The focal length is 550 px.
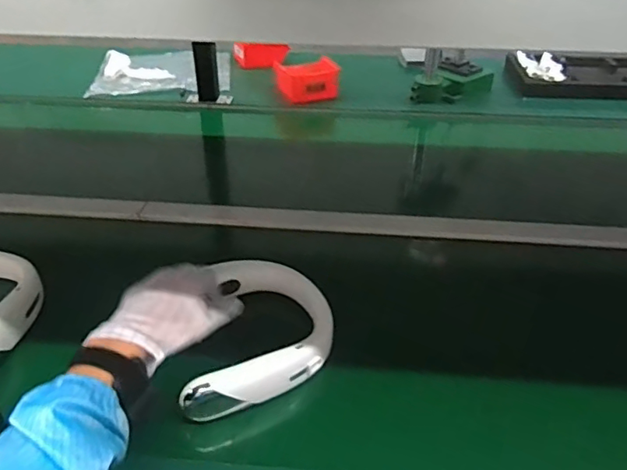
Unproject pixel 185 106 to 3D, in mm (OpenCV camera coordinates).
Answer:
(-285, -286, 1205)

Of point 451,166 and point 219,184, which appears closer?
point 219,184

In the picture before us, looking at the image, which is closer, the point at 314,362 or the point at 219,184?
the point at 314,362

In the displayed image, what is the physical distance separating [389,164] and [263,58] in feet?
1.38

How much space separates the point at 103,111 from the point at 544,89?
1008 mm

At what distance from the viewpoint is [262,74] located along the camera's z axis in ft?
4.55

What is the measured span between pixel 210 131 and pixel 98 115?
0.27m

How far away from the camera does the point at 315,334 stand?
0.62 meters

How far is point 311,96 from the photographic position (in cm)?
121.0

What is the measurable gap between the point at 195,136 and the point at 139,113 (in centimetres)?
14.0

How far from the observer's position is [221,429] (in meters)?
0.57

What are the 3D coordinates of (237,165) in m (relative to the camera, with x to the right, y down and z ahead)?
(-0.184, -0.166, 1.297)

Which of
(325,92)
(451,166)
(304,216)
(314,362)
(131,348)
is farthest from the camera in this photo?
(451,166)

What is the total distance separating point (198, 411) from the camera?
552 mm

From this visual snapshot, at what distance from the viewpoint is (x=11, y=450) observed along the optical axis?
14.99 inches

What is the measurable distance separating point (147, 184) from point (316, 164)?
15.88 inches

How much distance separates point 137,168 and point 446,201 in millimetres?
816

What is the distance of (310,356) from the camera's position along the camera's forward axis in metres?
0.59

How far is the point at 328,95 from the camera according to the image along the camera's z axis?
1.23 meters

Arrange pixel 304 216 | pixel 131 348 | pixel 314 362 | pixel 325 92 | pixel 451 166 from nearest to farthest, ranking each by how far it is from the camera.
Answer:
1. pixel 131 348
2. pixel 314 362
3. pixel 304 216
4. pixel 325 92
5. pixel 451 166

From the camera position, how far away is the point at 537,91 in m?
1.26

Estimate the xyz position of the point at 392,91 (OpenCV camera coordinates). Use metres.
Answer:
(0.212, -0.393, 1.501)

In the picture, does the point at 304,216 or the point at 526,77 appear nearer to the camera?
the point at 304,216
